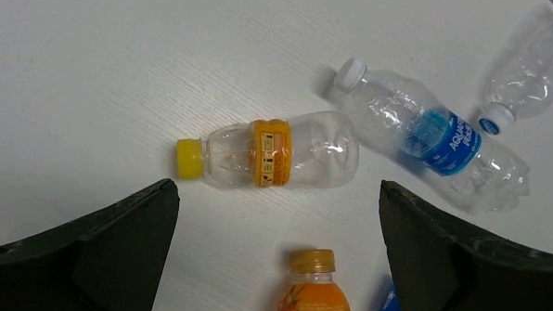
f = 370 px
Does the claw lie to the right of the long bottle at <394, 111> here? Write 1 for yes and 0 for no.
0
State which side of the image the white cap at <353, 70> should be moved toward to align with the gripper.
left
